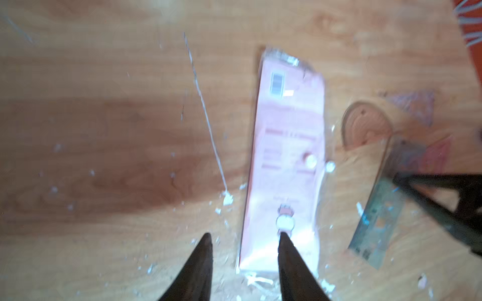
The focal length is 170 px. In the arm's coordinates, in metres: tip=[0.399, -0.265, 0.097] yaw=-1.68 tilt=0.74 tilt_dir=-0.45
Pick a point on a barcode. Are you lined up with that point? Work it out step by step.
Barcode: at (277, 77)
Going straight down, the gripper lands at: (221, 217)
Error right in the picture: about 0.060 m
Error up in the picture: about 0.146 m
Picture right, in the arm's axes = (cos(yaw), sin(yaw)) = (cos(-1.68), sin(-1.68)) = (-0.109, -0.994)
Picture up, in the arm's axes = (-sin(yaw), cos(yaw)) = (0.994, -0.109)
Move = error right * picture right + error up * picture up = 0.060 * (-0.109, -0.994) + 0.146 * (0.994, -0.109) = (0.139, -0.076) m
Target = tip + move = (0.399, -0.265) + (0.139, -0.076) = (0.538, -0.341) m
Distance to move = sqrt(0.139^2 + (-0.076)^2) = 0.158 m
Lined up (within 0.02 m)? 0.158 >= 0.02, so no
